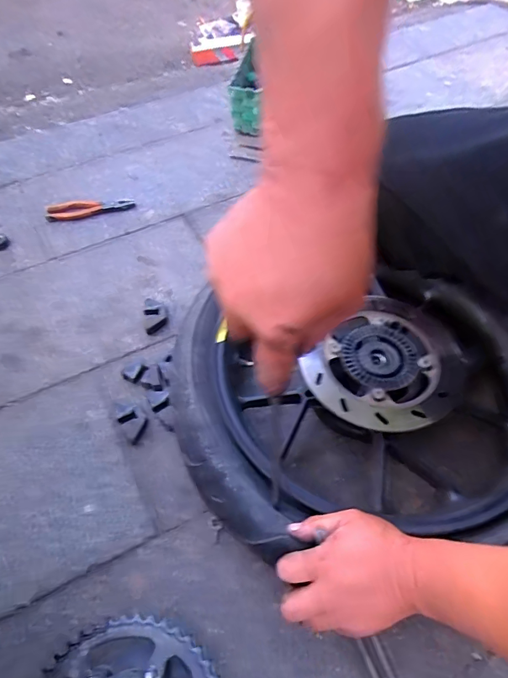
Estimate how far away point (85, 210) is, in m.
0.93
